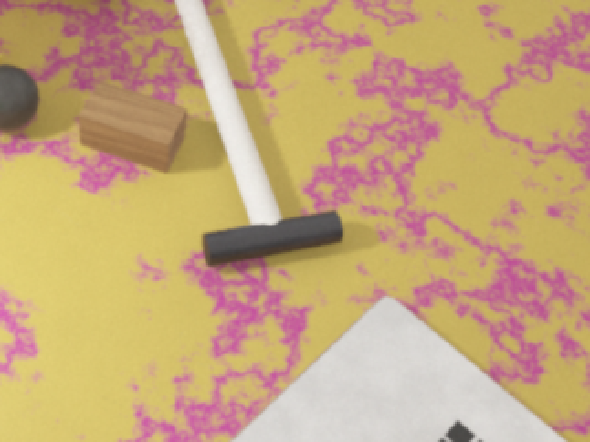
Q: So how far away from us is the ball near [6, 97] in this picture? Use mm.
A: 737 millimeters
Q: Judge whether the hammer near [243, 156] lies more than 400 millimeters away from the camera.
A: Yes
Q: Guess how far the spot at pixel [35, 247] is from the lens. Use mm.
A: 717 millimeters
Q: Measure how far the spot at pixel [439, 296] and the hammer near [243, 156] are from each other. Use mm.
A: 194 millimeters
